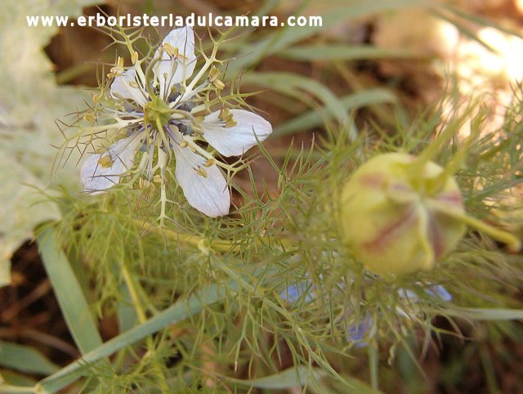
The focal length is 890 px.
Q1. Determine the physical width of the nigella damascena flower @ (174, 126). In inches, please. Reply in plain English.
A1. To grasp the nigella damascena flower @ (174, 126), the gripper must open about 1.5 in.

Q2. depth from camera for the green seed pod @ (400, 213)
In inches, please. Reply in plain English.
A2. The estimated depth of the green seed pod @ (400, 213) from the camera is 5.5 in.

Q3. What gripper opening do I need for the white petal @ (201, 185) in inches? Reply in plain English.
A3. From the image, the width of the white petal @ (201, 185) is estimated at 0.3 in.

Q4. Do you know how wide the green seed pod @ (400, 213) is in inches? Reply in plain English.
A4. The green seed pod @ (400, 213) measures 0.8 in across.

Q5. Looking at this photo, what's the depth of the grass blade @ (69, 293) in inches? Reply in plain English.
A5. The estimated depth of the grass blade @ (69, 293) from the camera is 8.8 in.

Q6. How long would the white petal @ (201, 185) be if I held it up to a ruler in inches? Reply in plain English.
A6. The maximum extent of the white petal @ (201, 185) is roughly 0.7 in.

